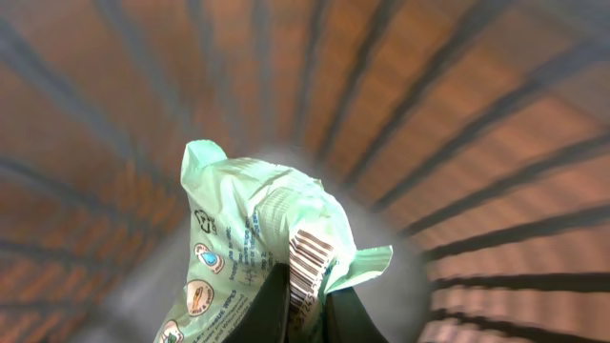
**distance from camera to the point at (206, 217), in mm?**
89 millimetres.

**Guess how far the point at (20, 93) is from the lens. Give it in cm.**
Around 14 centimetres.

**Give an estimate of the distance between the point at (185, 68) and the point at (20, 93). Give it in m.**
I get 0.09 metres.

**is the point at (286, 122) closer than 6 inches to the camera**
No

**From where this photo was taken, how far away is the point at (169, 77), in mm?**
203 millimetres or so.

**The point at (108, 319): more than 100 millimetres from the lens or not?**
Yes

